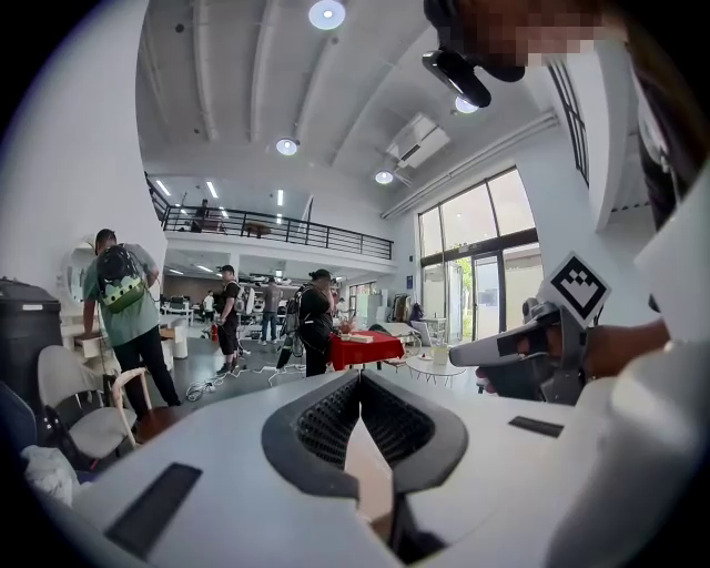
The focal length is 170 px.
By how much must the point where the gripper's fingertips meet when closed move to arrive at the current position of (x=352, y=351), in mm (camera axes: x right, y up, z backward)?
(-53, -562, -1446)

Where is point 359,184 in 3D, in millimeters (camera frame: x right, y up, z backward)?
(118, 3966, -5909)

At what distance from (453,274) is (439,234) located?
52.79 inches

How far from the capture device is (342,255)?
518.8 centimetres

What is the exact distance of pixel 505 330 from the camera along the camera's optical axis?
9.619ft

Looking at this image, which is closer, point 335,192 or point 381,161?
point 381,161

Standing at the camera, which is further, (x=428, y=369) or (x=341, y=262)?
(x=341, y=262)

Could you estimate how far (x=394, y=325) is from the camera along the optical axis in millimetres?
4601

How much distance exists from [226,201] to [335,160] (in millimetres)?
5016

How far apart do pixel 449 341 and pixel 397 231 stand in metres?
4.254

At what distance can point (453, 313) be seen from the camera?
4334 mm

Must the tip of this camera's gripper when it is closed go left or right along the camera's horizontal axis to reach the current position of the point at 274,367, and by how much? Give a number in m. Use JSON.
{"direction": "left", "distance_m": 1.365}

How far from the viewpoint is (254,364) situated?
8.142 ft

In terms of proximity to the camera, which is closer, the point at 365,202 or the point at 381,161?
the point at 381,161

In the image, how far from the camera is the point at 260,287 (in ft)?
13.759

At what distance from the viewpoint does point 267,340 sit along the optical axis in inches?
163.03

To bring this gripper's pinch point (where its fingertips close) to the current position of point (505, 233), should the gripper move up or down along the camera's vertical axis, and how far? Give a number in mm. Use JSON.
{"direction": "up", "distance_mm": 1305}

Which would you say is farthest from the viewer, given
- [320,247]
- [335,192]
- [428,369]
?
[335,192]

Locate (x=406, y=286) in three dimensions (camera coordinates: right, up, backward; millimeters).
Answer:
(1662, 12, -5501)

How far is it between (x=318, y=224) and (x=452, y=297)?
460.7 cm

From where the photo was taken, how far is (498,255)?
321.4cm

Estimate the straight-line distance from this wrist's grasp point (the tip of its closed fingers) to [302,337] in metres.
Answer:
1.776

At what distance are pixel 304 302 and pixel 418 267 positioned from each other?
4443 millimetres

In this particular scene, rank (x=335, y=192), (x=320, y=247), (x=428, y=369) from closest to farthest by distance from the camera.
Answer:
(x=428, y=369) < (x=320, y=247) < (x=335, y=192)

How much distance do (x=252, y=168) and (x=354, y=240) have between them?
172.71 inches

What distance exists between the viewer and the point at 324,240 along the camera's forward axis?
17.637 feet

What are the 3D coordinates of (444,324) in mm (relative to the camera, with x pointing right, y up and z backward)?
(2459, -1054, -4375)
